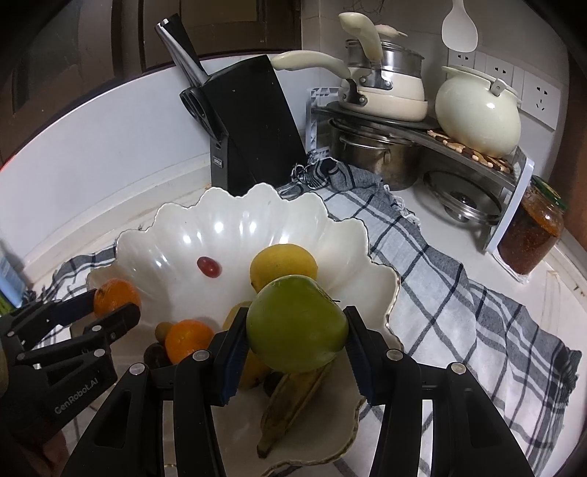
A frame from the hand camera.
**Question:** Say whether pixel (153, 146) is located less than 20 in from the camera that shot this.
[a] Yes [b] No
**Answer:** [a] Yes

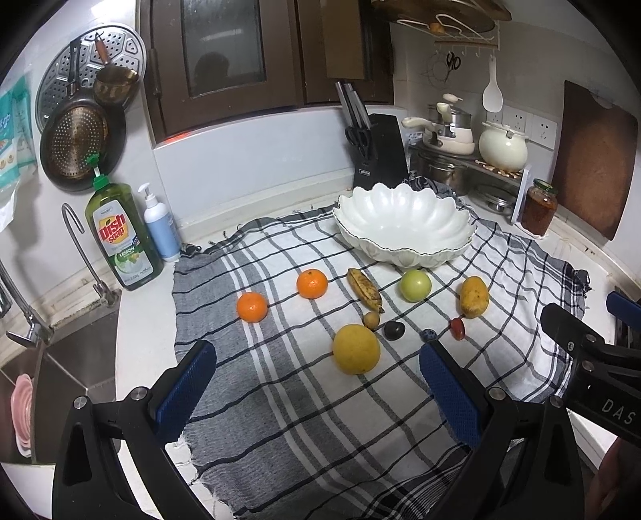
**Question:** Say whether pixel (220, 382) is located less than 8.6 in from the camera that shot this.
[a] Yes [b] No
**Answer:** [b] No

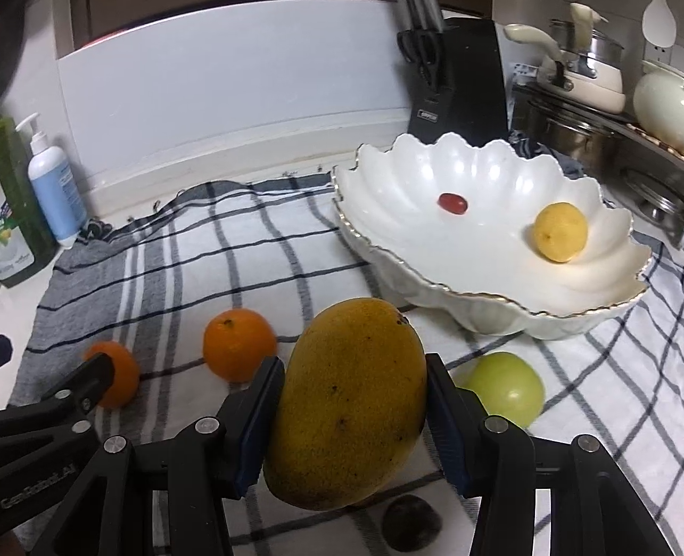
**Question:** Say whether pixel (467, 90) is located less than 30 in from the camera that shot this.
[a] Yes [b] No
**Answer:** [a] Yes

